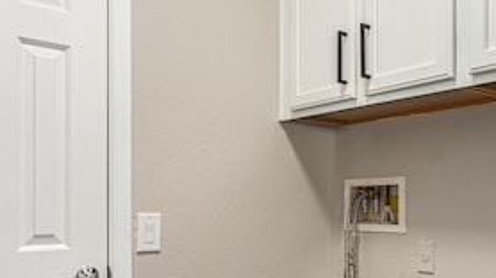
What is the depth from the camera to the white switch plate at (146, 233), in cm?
180.5
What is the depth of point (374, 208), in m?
2.193
